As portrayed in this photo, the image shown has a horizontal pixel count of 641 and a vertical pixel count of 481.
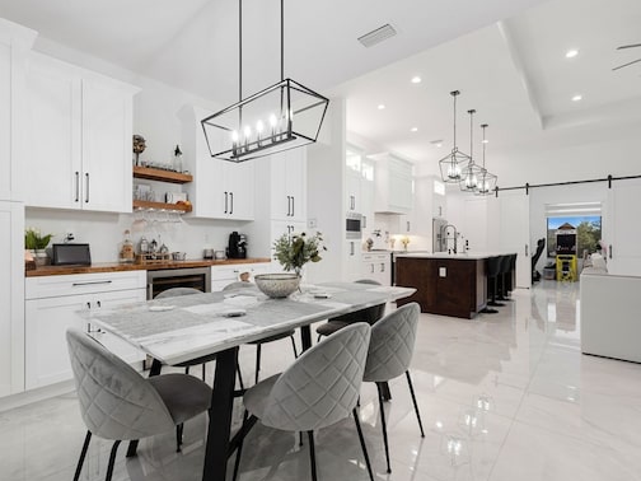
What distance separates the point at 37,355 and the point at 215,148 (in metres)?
2.65

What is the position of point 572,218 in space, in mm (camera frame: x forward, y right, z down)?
(11223, 8259, -735)

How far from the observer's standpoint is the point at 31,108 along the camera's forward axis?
2692 mm

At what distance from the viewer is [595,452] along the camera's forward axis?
6.15 ft

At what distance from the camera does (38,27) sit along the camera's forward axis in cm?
285

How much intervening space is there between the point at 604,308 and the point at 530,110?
381 cm

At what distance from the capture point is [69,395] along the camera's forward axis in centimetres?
262

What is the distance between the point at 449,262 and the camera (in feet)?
16.9

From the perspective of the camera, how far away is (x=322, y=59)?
3.25 metres

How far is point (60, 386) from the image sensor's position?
8.61ft

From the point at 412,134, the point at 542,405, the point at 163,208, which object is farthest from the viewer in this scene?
the point at 412,134

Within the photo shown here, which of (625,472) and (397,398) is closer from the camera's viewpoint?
(625,472)

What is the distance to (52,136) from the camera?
111 inches

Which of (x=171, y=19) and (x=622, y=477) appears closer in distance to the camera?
(x=622, y=477)

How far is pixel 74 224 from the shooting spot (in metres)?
3.22

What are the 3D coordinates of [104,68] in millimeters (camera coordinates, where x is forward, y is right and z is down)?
(3439, -2225, -1777)

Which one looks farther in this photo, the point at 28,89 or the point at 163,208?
the point at 163,208

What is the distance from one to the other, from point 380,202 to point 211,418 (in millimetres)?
6645

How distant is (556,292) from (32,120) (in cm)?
969

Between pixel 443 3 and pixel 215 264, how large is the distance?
9.96ft

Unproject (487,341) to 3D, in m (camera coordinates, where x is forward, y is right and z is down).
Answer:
(3.88, 1.89, 1.15)

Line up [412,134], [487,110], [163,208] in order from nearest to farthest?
[163,208]
[487,110]
[412,134]

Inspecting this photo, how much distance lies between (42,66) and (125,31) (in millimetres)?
727
